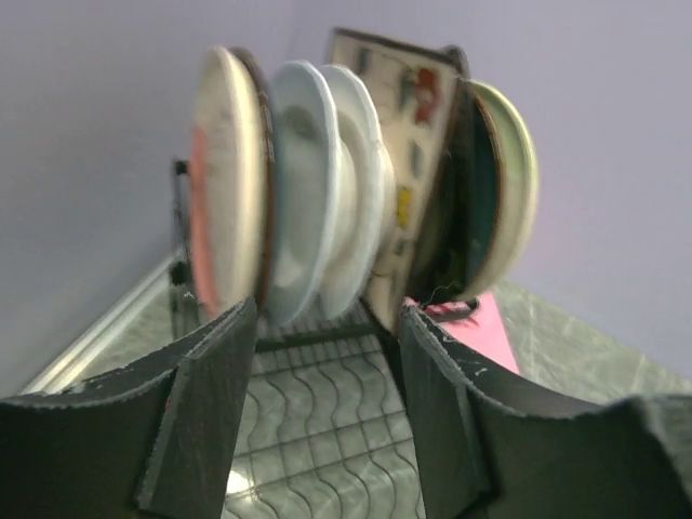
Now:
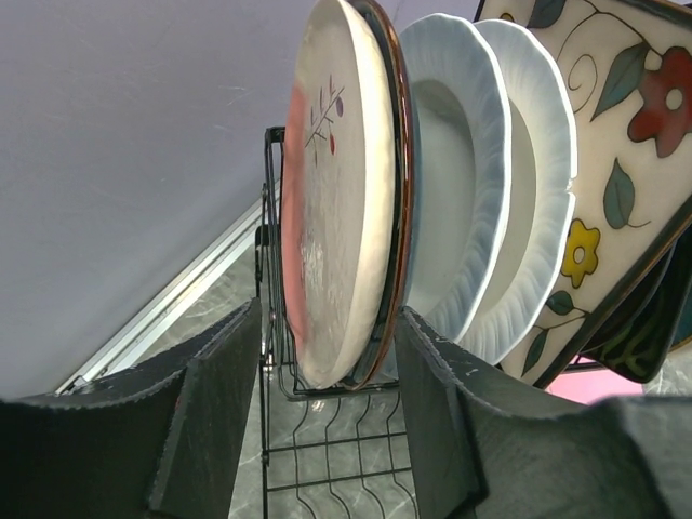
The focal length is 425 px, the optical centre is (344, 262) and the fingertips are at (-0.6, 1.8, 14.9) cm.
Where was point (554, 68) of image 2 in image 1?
[363, 87]
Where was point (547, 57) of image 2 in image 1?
[356, 80]
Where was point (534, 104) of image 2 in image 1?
[358, 111]
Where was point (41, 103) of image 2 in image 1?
out of view
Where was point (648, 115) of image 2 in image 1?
[420, 108]
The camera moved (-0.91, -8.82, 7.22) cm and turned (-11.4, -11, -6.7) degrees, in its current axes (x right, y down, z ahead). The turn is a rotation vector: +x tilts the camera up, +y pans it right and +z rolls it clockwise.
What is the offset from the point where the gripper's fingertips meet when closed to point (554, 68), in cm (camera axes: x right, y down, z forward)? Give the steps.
Same point in image 1: (363, 87)
Lens distortion: small
Corrected for the turn = (363, 87) rotated by (11.4, 11, 6.7) degrees = (483, -22)
Shift in y = -22 - 68 = -90 px
Pixels from centre = -22 - 262 = -284 px
Depth = (focal length × move down - pixels from centre × move ahead) / shift = (425 × (-8.82) - (-284) × 7.22) / (-90) = (-3748.5 - (-2050.48)) / (-90) = -1698.02 / (-90) = 18.9 cm
Right of the camera ≈ 9.5 cm
Down from the camera ≈ -8.7 cm
From the fingertips = (right, down, depth) - fingertips = (9.5, -8.7, 18.9) - (-0.6, 1.8, 14.9) = (10.1, -10.5, 4.0) cm
Between the fingers? no
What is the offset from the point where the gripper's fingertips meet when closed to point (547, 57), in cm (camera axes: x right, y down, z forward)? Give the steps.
Same point in image 1: (356, 80)
Lens distortion: small
Corrected for the turn = (356, 80) rotated by (11.4, 11, 6.7) degrees = (476, -31)
Shift in y = -31 - 57 = -88 px
Pixels from centre = -31 - 262 = -293 px
Depth = (focal length × move down - pixels from centre × move ahead) / shift = (425 × (-8.82) - (-293) × 7.22) / (-88) = (-3748.5 - (-2115.46)) / (-88) = -1633.04 / (-88) = 18.6 cm
Right of the camera ≈ 9.0 cm
Down from the camera ≈ -9.0 cm
From the fingertips = (right, down, depth) - fingertips = (9.0, -9.0, 18.6) - (-0.6, 1.8, 14.9) = (9.6, -10.8, 3.7) cm
Between the fingers? no
